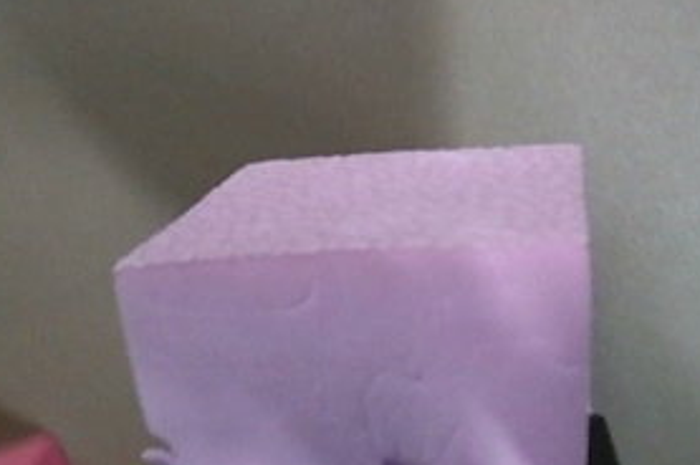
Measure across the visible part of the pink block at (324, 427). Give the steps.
Actual span ≈ 5.5 cm
Edges: (155, 434), (585, 417)
Span in the image = √((585 - 155)² + (434 - 417)²) = 430 px
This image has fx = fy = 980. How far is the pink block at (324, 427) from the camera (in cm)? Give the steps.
Depth = focal length × actual span / span in the image = 980 × 5.5 / 430 = 12.5 cm
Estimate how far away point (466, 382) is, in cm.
11.8
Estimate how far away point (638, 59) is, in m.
0.238
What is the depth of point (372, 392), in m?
0.120
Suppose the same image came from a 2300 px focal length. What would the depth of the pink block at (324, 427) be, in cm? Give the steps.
Depth = focal length × actual span / span in the image = 2300 × 5.5 / 430 = 29.4 cm
